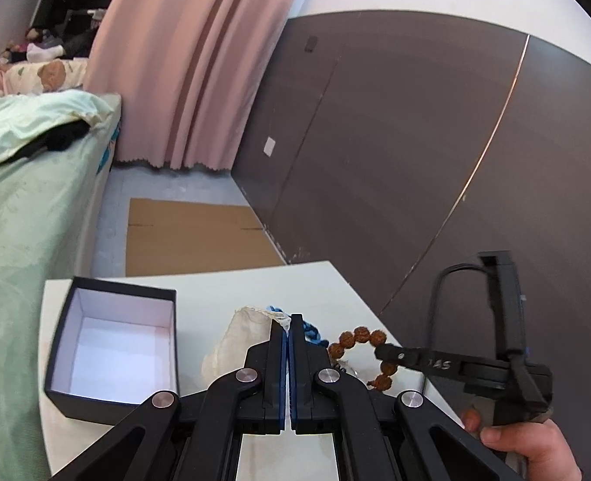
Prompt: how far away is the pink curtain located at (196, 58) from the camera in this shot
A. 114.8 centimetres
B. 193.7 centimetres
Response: A

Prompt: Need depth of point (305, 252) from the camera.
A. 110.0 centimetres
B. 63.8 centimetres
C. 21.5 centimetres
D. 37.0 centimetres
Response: A

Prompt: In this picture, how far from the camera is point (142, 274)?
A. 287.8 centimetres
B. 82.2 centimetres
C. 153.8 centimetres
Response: B

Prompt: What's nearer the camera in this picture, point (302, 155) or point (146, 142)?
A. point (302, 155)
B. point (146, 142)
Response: A

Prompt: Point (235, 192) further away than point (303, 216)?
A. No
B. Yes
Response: B

